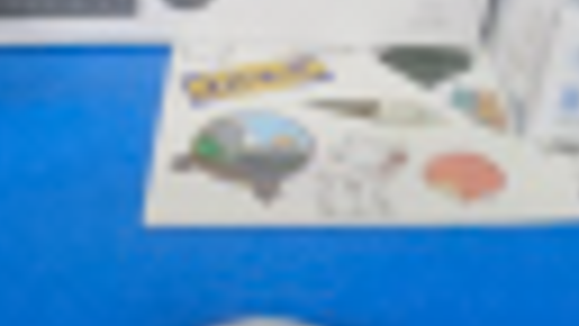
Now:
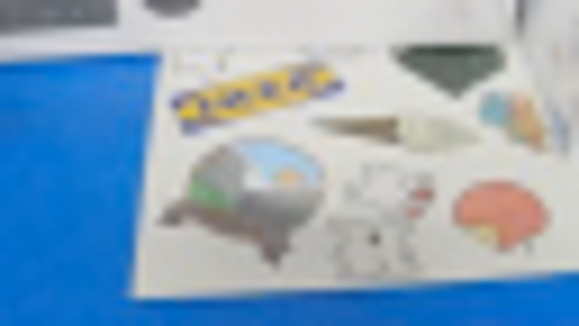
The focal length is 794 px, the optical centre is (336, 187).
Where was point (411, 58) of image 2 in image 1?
[392, 57]
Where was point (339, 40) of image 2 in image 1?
[330, 40]
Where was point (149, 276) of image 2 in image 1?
[158, 210]
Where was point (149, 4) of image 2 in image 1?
out of view
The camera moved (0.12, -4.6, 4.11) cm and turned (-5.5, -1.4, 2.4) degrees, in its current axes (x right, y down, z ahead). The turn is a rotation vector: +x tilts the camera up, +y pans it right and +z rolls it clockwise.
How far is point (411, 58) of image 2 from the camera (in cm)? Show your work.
In image 1: (392, 57)
Lens distortion: small
Without the rotation = (392, 57) rotated by (5.5, 1.4, -2.4) degrees = (406, -26)
Shift in y = -26 - 58 = -84 px
Pixels from centre = -26 - 187 = -213 px
Depth = (focal length · move down - pixels from centre · move ahead) / shift = (794 · (-4.6) - (-213) · 4.11) / (-84) = (-3652.4 - (-875.43)) / (-84) = -2776.97 / (-84) = 33.1 cm
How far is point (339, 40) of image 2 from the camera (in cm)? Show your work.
In image 1: (330, 40)
Lens distortion: small
Without the rotation = (330, 40) rotated by (5.5, 1.4, -2.4) degrees = (342, -41)
Shift in y = -41 - 40 = -81 px
Pixels from centre = -41 - 187 = -228 px
Depth = (focal length · move down - pixels from centre · move ahead) / shift = (794 · (-4.6) - (-228) · 4.11) / (-81) = (-3652.4 - (-937.08)) / (-81) = -2715.32 / (-81) = 33.5 cm
